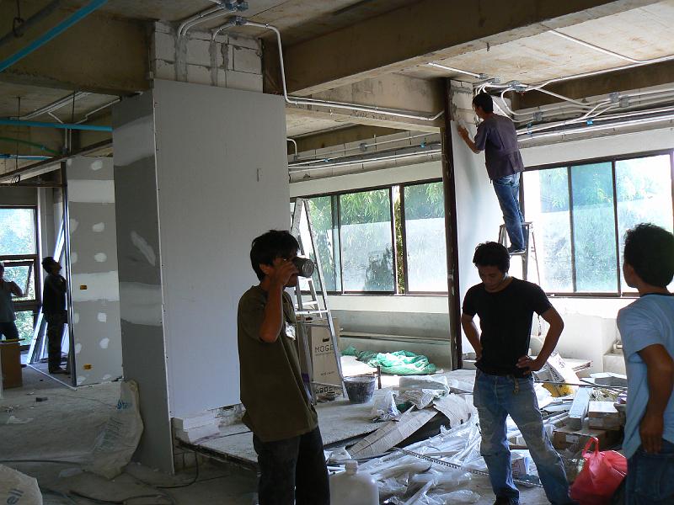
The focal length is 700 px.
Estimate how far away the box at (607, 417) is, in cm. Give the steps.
Edges: (587, 415), (623, 415)
Physical size ≈ 26.8 cm
Size in pixels = 623 - 587 = 36 px
Depth = focal length * physical size / size in pixels = 700 * 26.8 / 36 = 521.1 cm
